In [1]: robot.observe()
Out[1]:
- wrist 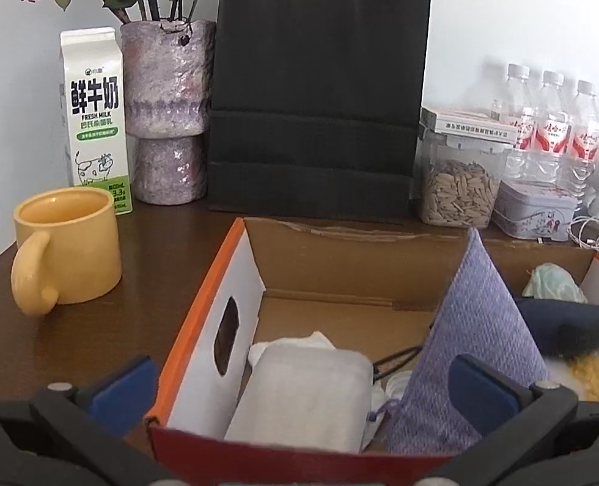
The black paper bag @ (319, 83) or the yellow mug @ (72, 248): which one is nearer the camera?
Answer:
the yellow mug
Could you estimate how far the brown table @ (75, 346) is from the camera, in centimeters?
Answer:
30.7cm
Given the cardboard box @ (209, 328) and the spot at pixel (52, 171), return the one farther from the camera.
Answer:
the spot at pixel (52, 171)
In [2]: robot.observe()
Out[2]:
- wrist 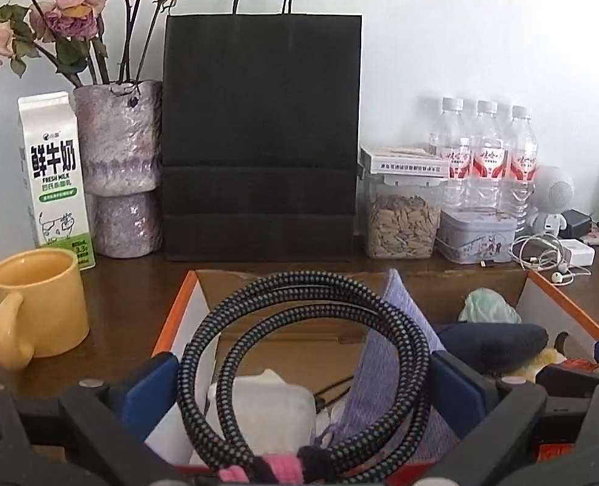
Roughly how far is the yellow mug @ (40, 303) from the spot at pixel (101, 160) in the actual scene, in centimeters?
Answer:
24.8cm
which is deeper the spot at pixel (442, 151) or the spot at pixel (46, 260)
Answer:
the spot at pixel (442, 151)
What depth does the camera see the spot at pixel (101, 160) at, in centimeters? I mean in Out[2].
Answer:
53.9cm
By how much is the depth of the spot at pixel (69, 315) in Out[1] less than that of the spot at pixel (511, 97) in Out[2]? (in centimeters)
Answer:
33.1cm
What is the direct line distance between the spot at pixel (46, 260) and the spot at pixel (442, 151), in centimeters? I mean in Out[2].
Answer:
54.8cm
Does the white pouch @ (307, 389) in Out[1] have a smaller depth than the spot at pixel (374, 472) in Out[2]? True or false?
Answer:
false
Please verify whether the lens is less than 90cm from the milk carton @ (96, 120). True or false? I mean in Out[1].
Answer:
true
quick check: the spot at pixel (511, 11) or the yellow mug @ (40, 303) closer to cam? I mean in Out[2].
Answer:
the yellow mug @ (40, 303)
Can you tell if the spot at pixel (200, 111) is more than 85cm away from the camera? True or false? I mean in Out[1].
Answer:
false
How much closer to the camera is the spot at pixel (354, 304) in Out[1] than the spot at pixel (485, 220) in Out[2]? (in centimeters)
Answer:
22.2cm
